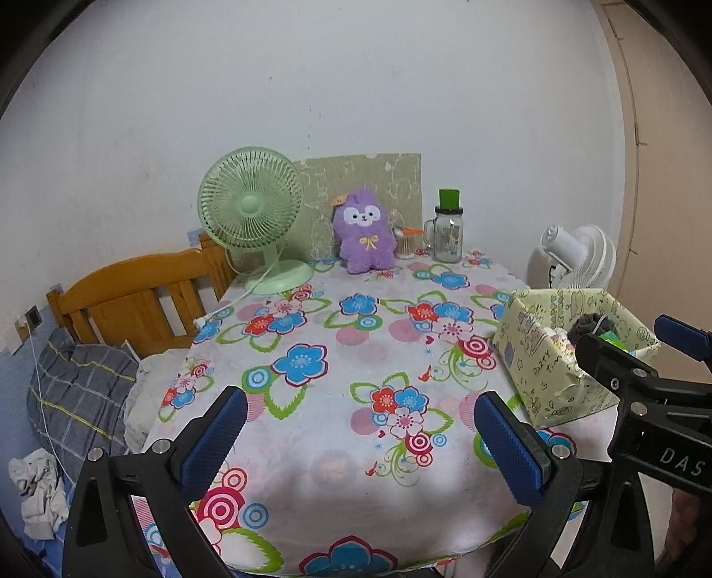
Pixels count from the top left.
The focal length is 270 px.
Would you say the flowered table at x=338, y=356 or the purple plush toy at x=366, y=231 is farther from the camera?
The purple plush toy
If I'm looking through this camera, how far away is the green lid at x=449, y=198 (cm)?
Roughly 59 cm
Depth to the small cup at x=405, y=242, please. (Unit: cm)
Roughly 68 cm
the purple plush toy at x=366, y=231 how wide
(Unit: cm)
Roughly 13 cm
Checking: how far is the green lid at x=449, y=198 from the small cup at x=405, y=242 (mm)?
Roughly 162 mm
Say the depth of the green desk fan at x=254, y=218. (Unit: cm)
Roughly 47 cm
